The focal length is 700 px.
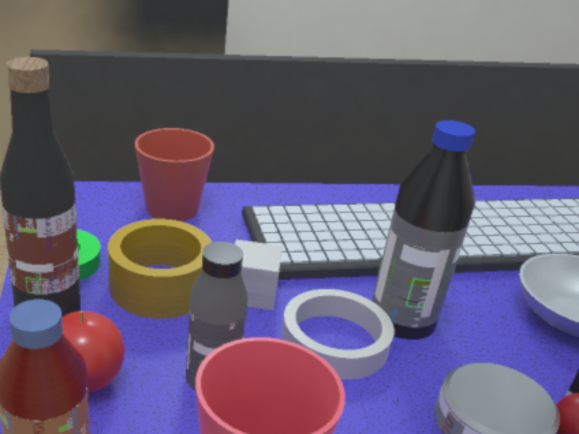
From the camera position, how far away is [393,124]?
3.506 ft

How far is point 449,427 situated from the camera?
1.774 feet

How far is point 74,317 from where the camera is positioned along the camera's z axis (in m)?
0.525

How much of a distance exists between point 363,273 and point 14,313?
412 mm

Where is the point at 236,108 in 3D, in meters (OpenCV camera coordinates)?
(-0.076, -0.153, 1.006)

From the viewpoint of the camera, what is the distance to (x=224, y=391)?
0.455 metres

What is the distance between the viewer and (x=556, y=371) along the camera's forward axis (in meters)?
0.642

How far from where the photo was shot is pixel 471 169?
1136 millimetres

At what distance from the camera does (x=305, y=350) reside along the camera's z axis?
451 mm

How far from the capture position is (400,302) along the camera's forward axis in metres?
0.635

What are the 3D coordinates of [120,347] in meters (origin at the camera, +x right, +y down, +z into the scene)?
(-0.131, 0.102, 0.529)
